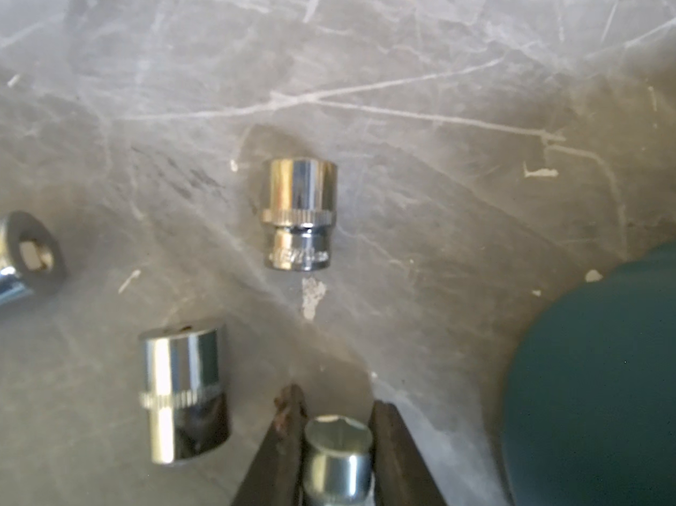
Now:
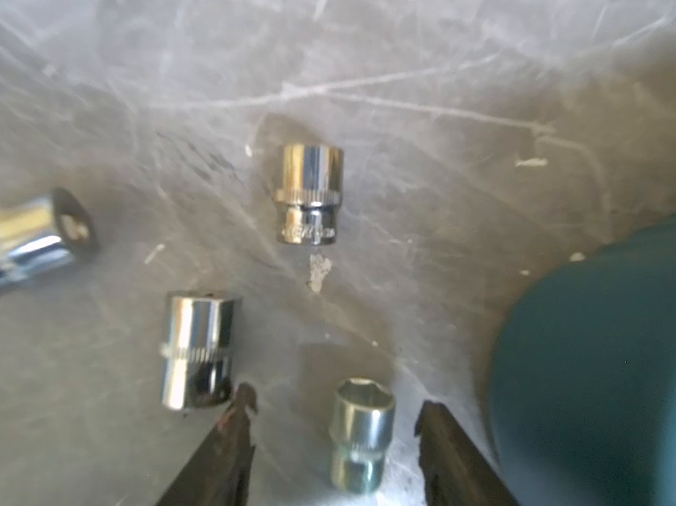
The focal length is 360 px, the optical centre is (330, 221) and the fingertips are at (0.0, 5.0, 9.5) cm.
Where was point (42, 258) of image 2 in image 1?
out of view
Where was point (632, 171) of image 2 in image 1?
[649, 181]
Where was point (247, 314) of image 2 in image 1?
[233, 346]
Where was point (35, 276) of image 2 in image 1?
out of view
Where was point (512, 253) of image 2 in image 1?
[522, 271]
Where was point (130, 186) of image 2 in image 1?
[103, 207]
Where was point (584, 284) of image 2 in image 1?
[601, 306]
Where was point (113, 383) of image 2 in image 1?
[83, 427]
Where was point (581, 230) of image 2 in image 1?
[596, 245]
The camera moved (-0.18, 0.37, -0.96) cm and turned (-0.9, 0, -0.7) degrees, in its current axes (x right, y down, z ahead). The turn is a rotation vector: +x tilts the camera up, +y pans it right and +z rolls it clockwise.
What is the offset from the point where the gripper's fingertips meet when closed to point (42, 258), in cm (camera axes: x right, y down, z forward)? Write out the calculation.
Match in image 1: out of view, so can't triangulate
Depth ≈ 8.5 cm
Right of the camera = (x − centre x) × depth / focal length = (42 − 330) × 8.5 / 360 = -6.8 cm
Down from the camera = (y − centre y) × depth / focal length = (258 − 221) × 8.5 / 360 = 0.9 cm
From the fingertips = (right, down, depth) − fingertips = (-6.8, 0.9, 8.5) − (0.0, 5.0, 9.5) = (-6.8, -4.1, -1.0) cm
Would the fingertips close on that exact spot? no
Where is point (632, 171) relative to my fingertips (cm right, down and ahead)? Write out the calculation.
Match in image 1: (649, 181)
Lens distortion: small
Corrected for the turn = (649, 181) rotated by (0.9, 0, 0.7) degrees = (650, 179)
Parallax in x = 650 − 632 = 18 px
Pixels from centre = 650 − 330 = 320 px
Depth = (focal length × move right − pixels from centre × move ahead) / parallax = (360 × (-0.18) − 320 × (-0.96)) / 18 = (-64.8 − (-307.2)) / 18 = 242.4 / 18 = 13.5 cm
Right of the camera ≈ 11.4 cm
Down from the camera ≈ -1.7 cm
From the fingertips = (right, down, depth) − fingertips = (11.4, -1.7, 13.5) − (0.0, 5.0, 9.5) = (11.4, -6.7, 4.0) cm
Would the fingertips close on that exact spot? no
